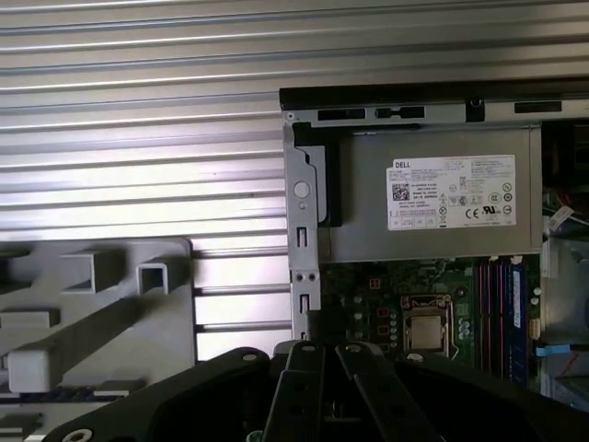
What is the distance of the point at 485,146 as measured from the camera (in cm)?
21.6

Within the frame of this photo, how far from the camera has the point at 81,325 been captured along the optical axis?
0.966ft

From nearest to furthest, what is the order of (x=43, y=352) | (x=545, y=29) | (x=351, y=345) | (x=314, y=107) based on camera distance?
(x=351, y=345) < (x=314, y=107) < (x=43, y=352) < (x=545, y=29)

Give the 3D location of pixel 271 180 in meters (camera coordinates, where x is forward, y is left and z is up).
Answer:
(0.372, 0.025, 0.045)

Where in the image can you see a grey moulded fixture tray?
[92,305]

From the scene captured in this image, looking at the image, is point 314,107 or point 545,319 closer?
point 314,107

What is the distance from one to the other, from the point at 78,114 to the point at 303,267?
0.316 metres

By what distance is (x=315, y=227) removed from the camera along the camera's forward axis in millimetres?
204

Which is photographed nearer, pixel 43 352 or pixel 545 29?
pixel 43 352

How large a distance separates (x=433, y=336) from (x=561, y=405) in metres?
0.291

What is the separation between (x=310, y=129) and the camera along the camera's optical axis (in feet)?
0.675

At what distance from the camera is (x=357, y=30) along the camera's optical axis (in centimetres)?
36.0

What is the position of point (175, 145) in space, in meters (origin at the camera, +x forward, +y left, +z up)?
(0.372, 0.123, 0.082)

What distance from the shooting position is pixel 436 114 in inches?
8.07

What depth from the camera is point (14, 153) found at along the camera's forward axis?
378 millimetres

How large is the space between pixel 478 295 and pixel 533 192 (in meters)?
0.173

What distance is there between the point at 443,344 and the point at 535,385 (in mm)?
102

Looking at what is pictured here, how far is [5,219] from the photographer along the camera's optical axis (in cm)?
38.3
